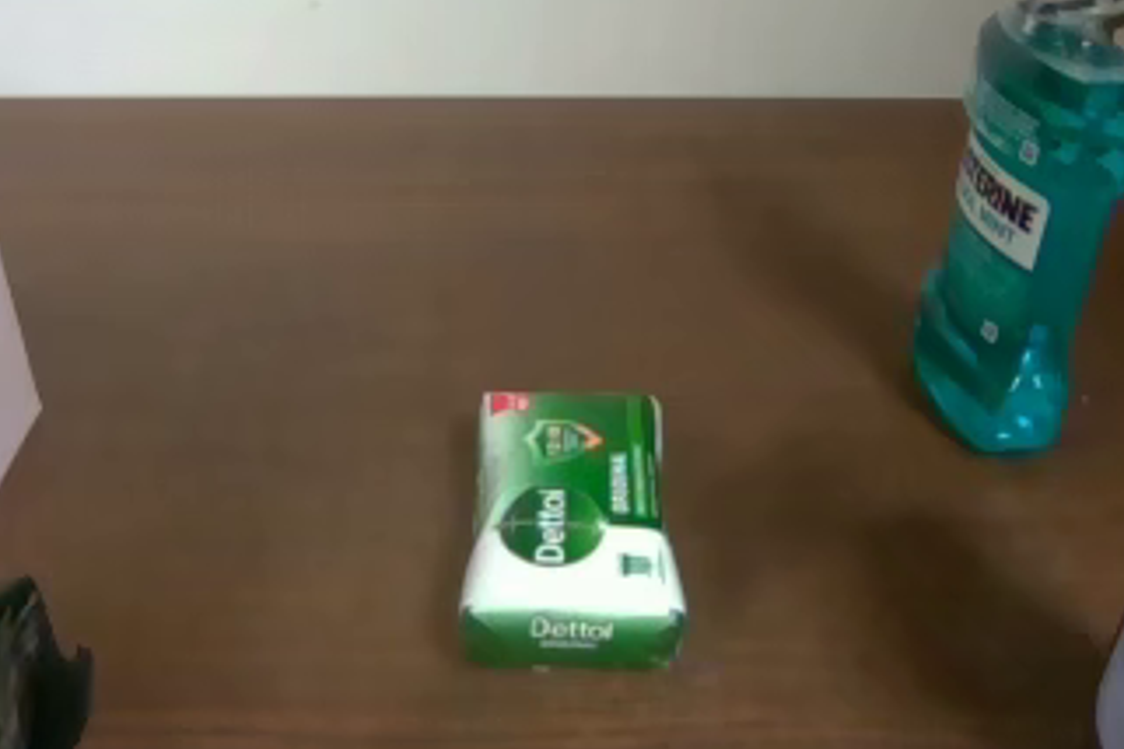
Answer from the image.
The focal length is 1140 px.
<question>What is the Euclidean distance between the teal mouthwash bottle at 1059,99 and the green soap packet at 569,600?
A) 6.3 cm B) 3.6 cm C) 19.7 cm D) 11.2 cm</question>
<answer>C</answer>
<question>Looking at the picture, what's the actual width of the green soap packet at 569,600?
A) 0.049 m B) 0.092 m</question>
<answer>A</answer>
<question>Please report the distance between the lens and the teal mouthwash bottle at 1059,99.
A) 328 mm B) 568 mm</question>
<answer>A</answer>
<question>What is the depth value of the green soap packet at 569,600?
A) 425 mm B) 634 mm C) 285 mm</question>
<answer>C</answer>
